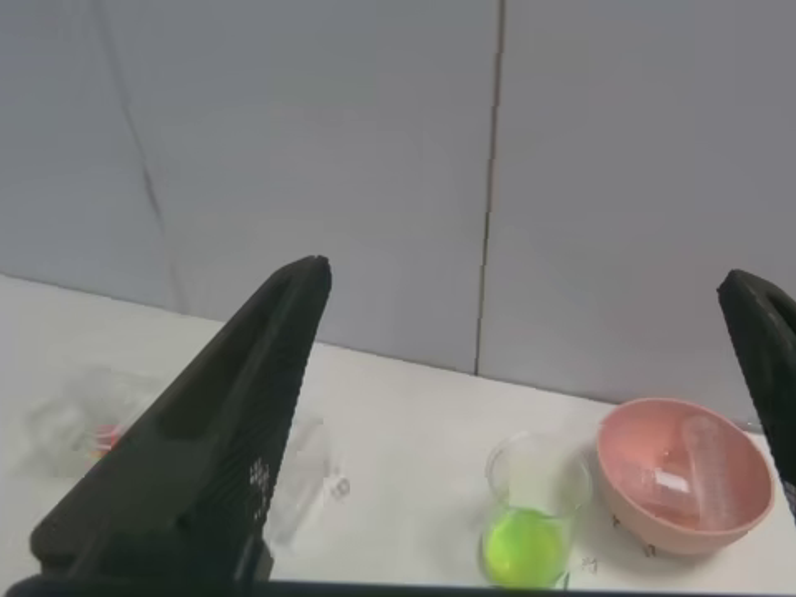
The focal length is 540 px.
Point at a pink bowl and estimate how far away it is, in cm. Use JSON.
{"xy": [639, 436], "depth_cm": 52.4}
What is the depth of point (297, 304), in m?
0.105
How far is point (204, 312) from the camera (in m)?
0.701
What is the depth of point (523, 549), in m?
0.458
